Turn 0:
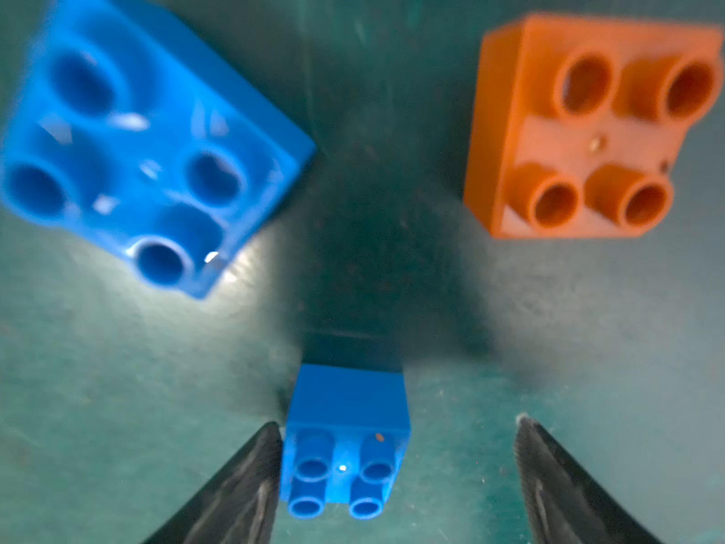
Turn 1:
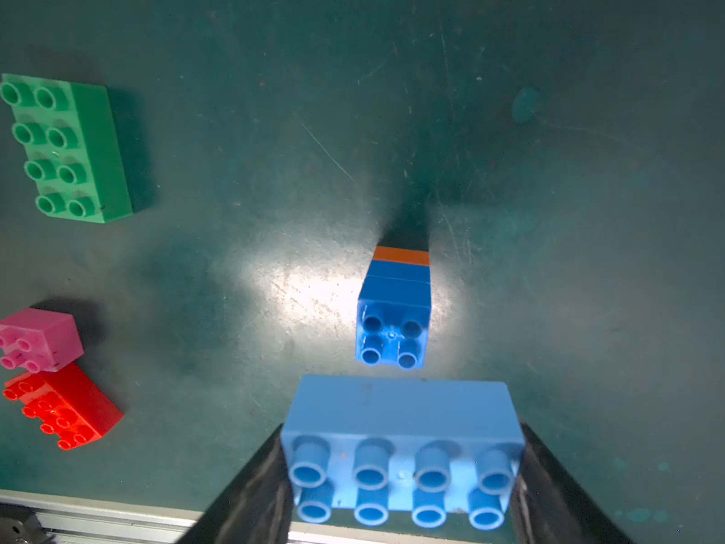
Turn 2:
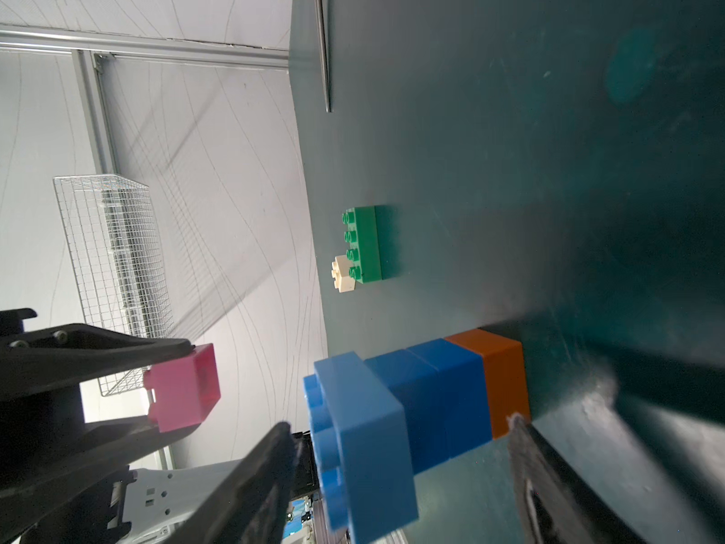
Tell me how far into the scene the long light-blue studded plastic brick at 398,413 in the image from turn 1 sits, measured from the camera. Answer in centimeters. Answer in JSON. {"answer_cm": 8.4}
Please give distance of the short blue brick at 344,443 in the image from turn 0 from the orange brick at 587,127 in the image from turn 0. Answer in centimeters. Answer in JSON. {"answer_cm": 8.4}
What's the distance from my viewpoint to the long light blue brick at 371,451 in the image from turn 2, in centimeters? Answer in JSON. {"answer_cm": 8.1}
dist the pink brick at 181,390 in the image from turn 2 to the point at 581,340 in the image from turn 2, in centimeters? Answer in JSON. {"answer_cm": 19.5}
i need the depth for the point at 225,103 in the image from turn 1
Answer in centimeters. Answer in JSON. {"answer_cm": 17.0}
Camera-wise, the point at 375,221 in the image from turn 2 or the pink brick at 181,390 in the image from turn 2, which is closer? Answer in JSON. {"answer": "pink brick at 181,390 in the image from turn 2"}
